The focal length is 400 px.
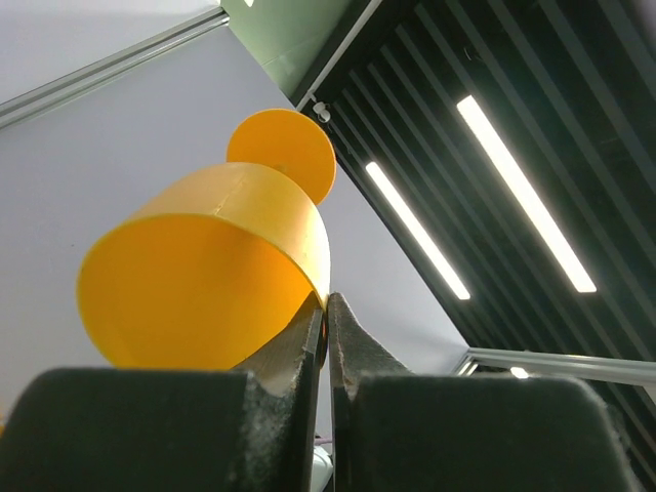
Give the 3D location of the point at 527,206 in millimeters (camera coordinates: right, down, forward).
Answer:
(986, -225, 1985)

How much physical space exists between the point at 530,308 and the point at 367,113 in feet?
5.396

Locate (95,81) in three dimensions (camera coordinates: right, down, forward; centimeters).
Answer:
(-46.1, -33.4, 77.4)

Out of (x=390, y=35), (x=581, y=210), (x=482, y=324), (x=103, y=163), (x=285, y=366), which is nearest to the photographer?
(x=285, y=366)

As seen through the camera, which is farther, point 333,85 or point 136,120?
point 333,85

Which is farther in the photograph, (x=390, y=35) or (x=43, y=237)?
(x=390, y=35)

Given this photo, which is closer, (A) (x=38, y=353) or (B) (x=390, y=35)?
(A) (x=38, y=353)

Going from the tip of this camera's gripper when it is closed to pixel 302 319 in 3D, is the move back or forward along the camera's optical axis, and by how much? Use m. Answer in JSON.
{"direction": "back", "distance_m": 0.036}

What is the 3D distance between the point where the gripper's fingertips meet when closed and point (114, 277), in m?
0.081

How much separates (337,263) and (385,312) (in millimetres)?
166

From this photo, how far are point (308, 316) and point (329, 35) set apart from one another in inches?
88.49

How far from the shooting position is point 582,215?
1.857 metres

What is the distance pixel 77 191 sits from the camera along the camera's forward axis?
0.744 metres

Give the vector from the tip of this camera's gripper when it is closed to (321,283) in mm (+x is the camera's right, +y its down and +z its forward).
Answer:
(1, -7, -11)

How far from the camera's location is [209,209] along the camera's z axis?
0.408 feet

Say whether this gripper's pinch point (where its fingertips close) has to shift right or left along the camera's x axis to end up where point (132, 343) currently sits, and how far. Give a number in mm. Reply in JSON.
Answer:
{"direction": "left", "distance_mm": 75}

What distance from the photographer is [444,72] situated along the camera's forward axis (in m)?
1.973

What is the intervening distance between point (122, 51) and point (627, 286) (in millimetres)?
2238

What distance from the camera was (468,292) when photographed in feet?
9.537

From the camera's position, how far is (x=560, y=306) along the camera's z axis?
7.671 ft

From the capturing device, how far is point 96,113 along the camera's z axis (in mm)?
777

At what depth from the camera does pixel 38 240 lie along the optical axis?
2.325ft

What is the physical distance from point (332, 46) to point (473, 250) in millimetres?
1516

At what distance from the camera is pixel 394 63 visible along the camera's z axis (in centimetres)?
211.1

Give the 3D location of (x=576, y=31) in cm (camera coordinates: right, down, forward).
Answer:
(90.9, -81.3, 145.4)

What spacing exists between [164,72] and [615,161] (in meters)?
1.731

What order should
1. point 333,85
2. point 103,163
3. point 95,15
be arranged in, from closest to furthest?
point 95,15 → point 103,163 → point 333,85
